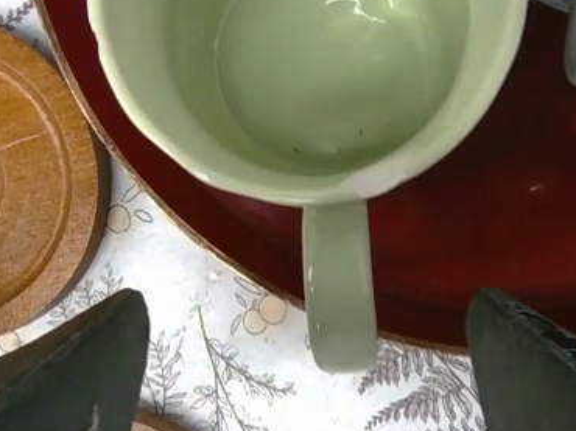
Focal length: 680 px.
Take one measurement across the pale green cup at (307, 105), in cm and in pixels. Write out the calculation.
Actual size: about 7.2 cm
Edges: (122, 105), (489, 105)
Apparent size = 489 - 122 = 367 px
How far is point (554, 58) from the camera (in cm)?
21.4
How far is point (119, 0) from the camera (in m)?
0.137
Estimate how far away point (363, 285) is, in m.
0.144
